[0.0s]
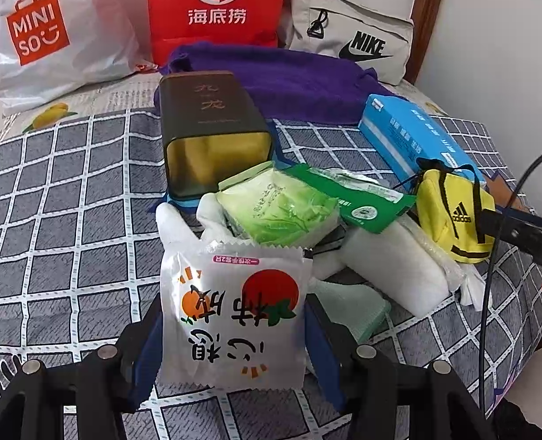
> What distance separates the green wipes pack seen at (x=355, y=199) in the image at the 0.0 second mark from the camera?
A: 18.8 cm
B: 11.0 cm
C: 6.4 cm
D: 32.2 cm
A
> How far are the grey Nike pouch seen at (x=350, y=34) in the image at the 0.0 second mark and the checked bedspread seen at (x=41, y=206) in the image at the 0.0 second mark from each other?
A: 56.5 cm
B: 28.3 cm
A
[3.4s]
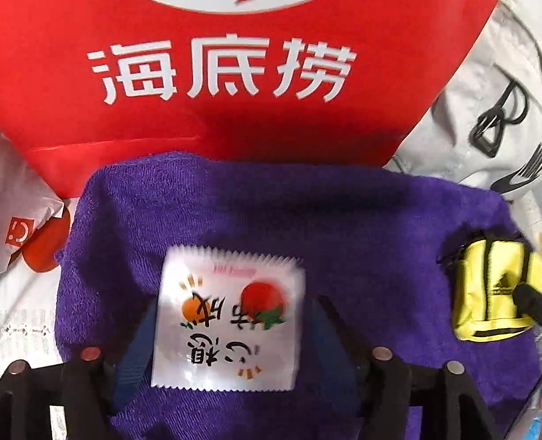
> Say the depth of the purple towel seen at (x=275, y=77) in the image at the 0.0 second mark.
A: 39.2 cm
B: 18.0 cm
A
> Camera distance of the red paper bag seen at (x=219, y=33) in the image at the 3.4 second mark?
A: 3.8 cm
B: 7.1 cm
B
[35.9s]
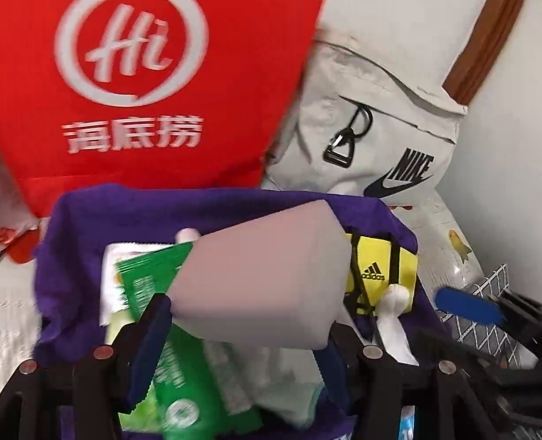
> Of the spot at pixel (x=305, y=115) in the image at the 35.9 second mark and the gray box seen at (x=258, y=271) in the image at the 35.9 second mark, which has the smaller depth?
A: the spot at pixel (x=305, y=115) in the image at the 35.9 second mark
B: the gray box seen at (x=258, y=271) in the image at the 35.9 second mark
B
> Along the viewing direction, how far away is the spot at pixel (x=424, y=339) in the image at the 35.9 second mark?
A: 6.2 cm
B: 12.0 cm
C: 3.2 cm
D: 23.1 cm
B
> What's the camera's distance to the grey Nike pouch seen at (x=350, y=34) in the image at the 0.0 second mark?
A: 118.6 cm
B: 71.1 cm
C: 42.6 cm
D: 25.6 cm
C
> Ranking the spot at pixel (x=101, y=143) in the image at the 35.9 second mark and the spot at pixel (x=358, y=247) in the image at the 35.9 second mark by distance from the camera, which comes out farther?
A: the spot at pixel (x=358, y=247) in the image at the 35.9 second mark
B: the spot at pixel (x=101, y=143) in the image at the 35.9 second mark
A
